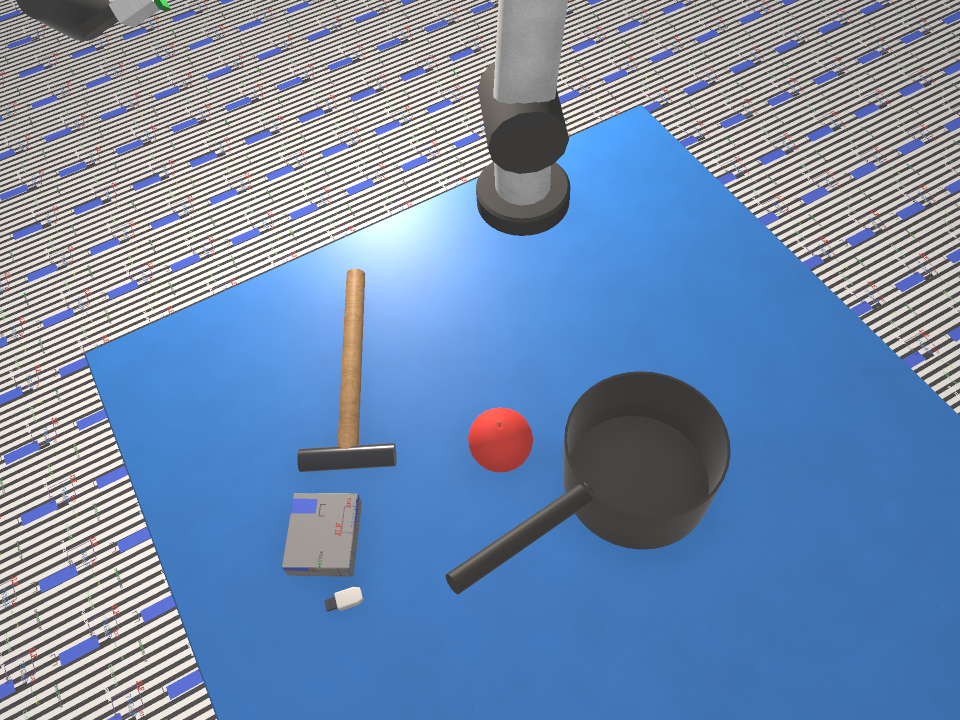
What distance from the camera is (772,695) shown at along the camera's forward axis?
0.818 metres

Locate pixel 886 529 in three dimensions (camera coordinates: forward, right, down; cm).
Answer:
(90.1, 43.8, 18.3)

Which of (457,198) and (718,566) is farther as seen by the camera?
(457,198)

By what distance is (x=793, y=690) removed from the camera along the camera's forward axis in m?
0.819

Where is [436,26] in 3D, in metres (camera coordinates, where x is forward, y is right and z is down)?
(2.472, -0.129, -0.986)

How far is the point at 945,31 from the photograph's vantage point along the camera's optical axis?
2.348m

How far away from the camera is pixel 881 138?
84.18 inches

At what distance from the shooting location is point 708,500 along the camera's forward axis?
32.94 inches

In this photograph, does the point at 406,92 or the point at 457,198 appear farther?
the point at 406,92

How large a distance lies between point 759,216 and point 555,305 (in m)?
1.134

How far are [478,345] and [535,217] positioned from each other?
0.653ft

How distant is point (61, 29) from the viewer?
855 millimetres

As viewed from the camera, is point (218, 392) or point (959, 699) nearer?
point (959, 699)

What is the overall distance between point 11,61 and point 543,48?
7.229ft

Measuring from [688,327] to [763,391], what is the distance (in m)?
0.122

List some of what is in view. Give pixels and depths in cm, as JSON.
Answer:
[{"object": "pot", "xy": [629, 466], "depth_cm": 95.1}, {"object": "plug", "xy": [344, 599], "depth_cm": 88.0}]

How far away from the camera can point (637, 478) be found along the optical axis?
37.12 inches

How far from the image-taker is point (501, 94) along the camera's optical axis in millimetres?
991
